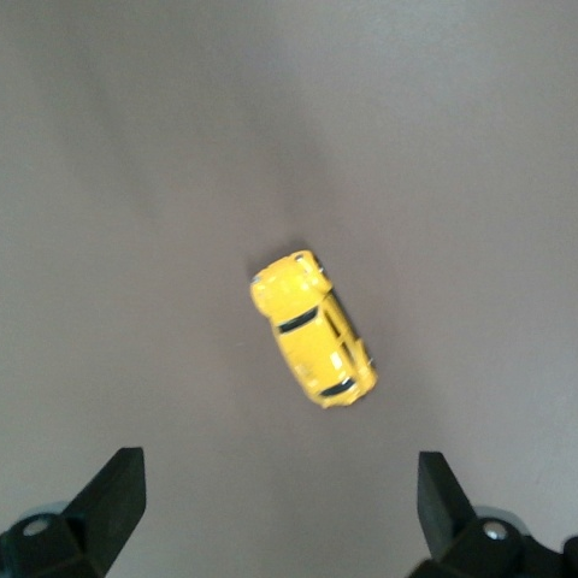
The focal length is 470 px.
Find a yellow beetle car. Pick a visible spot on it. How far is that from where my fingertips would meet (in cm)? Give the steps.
Where the fingertips would meet: pixel (285, 460), depth ≈ 16.4 cm
Yellow beetle car: pixel (328, 358), depth ≈ 27.7 cm
Forward = object depth - fingertip depth = 27.7 - 16.4 = 11.3 cm
Right of the fingertips ≈ 1.8 cm
Down from the fingertips ≈ -2.0 cm
Straight-line distance = √(forward² + right² + down²) = √(11.3² + 1.8² + (-2.0)²) = 11.6 cm
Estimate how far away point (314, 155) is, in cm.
28.8
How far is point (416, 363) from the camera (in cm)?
30.5
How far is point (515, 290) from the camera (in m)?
0.287
